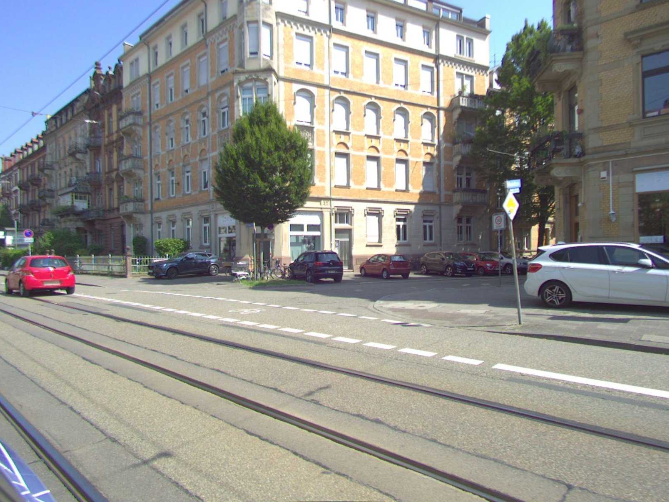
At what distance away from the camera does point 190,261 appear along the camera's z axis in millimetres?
24838

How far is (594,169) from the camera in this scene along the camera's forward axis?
1407cm

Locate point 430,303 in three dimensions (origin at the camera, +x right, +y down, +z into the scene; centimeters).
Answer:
(280, 149, 1212)

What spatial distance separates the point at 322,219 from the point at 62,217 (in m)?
34.7

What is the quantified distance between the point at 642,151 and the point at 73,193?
4931cm

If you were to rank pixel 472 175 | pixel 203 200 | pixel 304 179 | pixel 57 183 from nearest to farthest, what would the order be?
pixel 304 179 < pixel 203 200 < pixel 472 175 < pixel 57 183

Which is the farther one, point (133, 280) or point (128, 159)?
point (128, 159)

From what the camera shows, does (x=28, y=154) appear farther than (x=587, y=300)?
Yes

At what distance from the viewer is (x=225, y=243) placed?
101 ft

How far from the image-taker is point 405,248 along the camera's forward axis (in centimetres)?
3181

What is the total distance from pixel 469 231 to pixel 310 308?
2661 cm

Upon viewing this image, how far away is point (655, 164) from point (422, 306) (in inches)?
343

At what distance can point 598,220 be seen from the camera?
45.9 feet

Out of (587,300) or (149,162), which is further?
(149,162)

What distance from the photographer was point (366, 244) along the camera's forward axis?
99.3 ft

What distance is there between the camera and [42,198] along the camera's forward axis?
5430 centimetres

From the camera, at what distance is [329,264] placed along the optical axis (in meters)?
21.2

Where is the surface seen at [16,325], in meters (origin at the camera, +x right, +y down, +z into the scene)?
(-6.81, 1.55, 8.99)

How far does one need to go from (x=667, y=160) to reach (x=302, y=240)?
66.3 feet

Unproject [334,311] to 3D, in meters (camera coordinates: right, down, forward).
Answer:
(0.01, 1.56, 11.15)

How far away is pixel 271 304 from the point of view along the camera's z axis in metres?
12.6

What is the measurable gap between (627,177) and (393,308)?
899 centimetres

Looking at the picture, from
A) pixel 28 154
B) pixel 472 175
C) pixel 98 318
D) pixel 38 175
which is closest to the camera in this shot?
pixel 98 318
